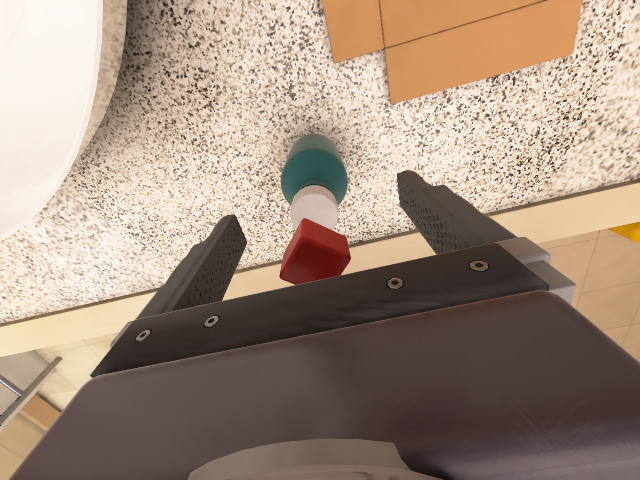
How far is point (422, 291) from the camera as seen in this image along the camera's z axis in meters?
0.064

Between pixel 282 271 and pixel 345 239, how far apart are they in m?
0.035

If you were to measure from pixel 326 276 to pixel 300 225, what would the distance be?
27 mm

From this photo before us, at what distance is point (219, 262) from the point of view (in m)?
0.146

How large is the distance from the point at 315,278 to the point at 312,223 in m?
0.027

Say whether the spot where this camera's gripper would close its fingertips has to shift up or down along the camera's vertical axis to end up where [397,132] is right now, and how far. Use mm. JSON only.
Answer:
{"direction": "up", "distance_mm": 101}

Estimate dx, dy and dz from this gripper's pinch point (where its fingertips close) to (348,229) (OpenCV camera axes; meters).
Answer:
(0.040, 0.007, 0.177)

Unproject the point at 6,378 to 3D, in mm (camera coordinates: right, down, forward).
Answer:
(-1750, 773, 1496)

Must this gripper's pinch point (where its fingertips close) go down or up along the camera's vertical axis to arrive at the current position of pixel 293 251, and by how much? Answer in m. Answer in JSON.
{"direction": "down", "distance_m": 0.026}

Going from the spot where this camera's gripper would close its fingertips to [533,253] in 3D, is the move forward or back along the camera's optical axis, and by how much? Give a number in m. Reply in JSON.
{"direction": "back", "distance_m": 0.107}

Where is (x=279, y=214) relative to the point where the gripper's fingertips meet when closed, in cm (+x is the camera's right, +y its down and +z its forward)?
(-5.1, -1.2, 16.4)

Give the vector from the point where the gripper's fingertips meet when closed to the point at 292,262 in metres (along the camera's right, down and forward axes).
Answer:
(-0.011, 0.031, -0.063)

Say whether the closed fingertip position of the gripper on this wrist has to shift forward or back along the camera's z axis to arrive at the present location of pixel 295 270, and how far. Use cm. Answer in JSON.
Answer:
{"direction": "back", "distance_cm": 6.1}

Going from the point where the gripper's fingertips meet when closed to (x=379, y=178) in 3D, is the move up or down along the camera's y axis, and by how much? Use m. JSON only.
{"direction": "up", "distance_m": 0.055}

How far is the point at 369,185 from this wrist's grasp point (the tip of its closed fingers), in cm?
16.7

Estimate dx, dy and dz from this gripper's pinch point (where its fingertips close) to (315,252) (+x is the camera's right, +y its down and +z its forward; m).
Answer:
(0.000, 0.026, -0.066)

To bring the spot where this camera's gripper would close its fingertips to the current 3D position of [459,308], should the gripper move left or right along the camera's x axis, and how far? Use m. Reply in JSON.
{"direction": "right", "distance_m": 0.031}

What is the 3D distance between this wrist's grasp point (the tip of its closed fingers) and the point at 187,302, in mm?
101

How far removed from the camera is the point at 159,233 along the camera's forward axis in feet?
1.178

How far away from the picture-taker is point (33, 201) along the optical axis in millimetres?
212
